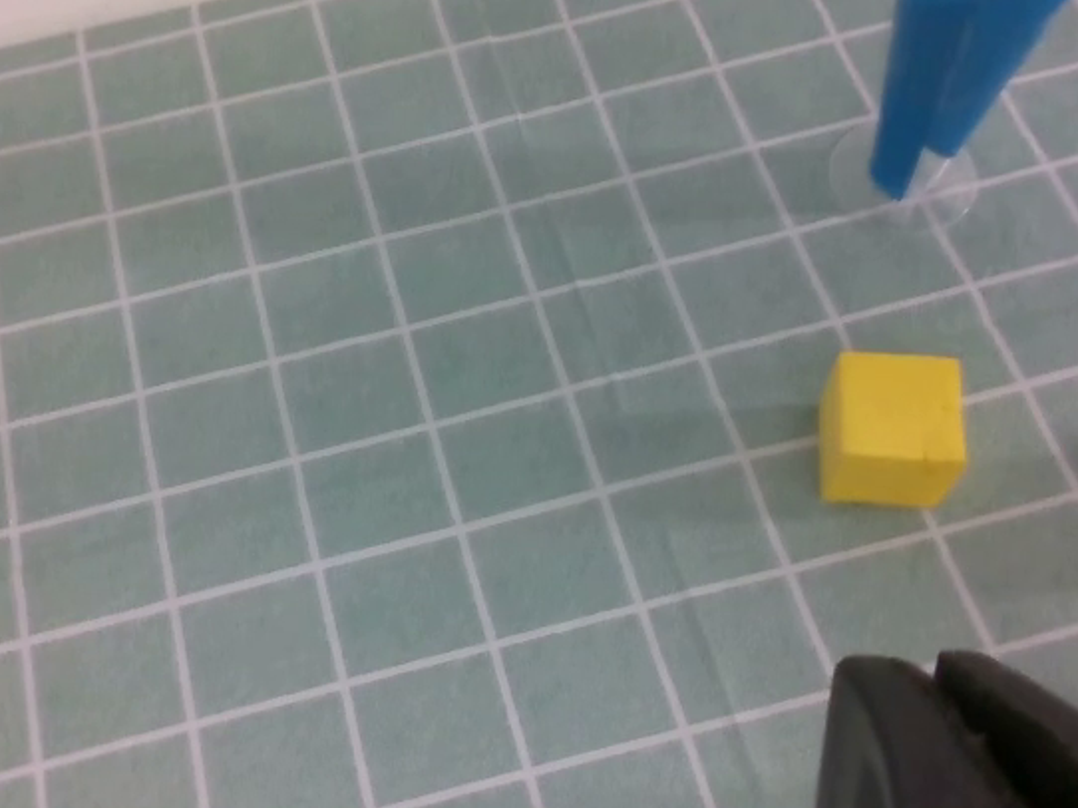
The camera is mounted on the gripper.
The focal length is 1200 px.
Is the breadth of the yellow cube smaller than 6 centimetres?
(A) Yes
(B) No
(A) Yes
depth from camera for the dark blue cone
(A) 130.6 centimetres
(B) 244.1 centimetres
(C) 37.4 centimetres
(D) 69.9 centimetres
(C) 37.4 centimetres
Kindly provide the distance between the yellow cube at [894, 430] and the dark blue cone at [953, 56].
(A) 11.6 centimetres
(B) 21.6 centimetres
(A) 11.6 centimetres
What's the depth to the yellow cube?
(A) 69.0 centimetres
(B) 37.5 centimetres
(B) 37.5 centimetres
